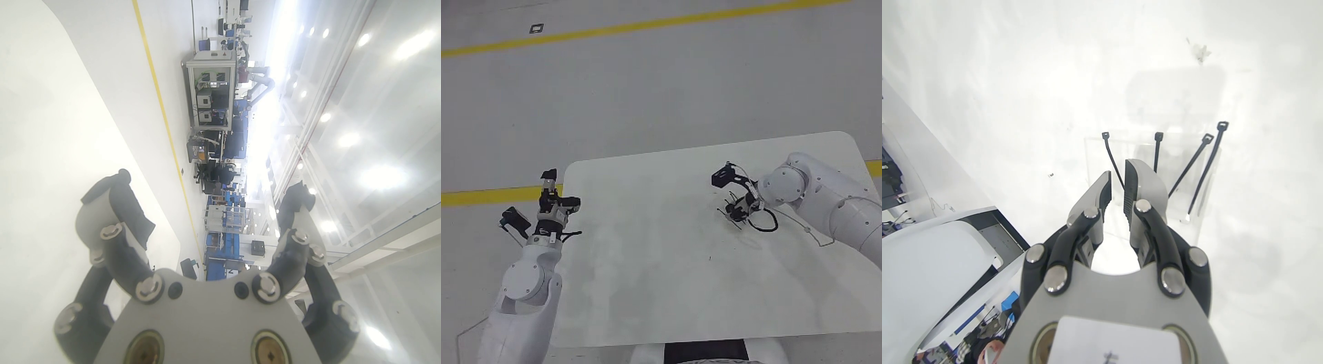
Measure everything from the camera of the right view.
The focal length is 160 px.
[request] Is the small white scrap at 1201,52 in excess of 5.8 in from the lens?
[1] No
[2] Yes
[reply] [1]
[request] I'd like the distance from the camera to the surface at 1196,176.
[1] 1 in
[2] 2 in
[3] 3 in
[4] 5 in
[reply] [4]
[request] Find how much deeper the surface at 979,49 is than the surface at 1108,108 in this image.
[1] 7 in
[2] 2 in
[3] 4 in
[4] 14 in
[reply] [2]
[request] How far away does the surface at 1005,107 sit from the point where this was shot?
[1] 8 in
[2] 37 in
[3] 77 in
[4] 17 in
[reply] [1]
